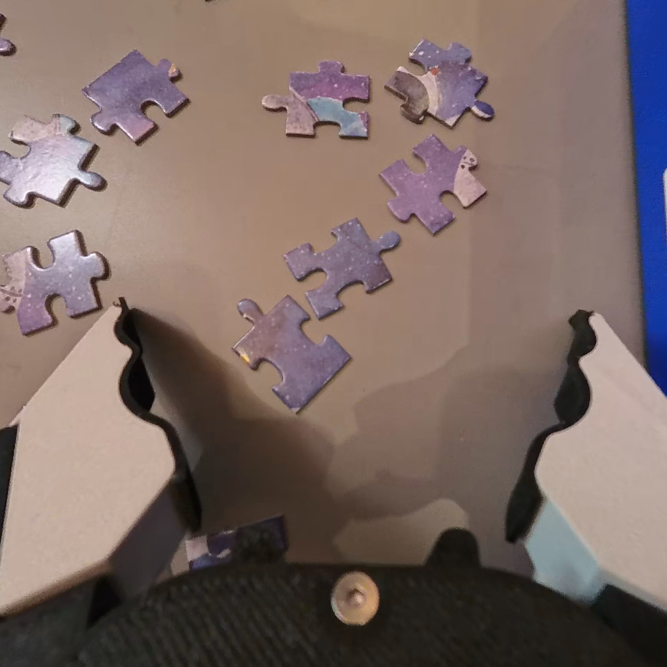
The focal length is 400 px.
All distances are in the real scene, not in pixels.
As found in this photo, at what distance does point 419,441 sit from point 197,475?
0.074 metres

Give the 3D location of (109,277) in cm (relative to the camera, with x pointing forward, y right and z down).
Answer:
(14.7, -7.9, -2.1)

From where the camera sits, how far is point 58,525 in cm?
6.5

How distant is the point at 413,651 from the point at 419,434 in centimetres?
9.0

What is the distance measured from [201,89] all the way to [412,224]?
3.93 inches

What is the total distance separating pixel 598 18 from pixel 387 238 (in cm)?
13.1

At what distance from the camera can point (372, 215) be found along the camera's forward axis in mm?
146

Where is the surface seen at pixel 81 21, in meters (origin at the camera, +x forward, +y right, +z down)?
(0.164, -0.101, -0.127)

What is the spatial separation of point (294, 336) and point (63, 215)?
0.097m

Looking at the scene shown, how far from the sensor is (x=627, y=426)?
75 millimetres

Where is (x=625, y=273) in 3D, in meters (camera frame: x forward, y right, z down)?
(0.137, 0.107, -0.022)

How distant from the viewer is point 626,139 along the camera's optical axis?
0.145 m

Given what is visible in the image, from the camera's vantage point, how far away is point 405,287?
0.464ft

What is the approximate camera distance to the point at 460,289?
0.460ft

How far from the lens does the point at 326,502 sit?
132 millimetres

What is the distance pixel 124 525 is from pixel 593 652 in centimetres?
6.5

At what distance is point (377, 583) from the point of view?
0.171 ft

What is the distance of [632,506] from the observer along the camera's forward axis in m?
0.062

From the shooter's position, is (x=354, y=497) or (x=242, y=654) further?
(x=354, y=497)
